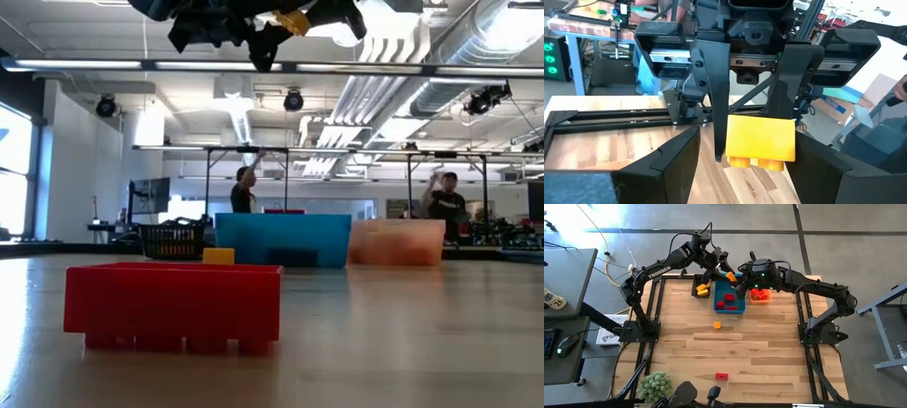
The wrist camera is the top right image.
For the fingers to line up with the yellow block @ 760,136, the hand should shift 0.7 cm to the right.
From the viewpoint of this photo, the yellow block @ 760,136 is 9.1 cm away.
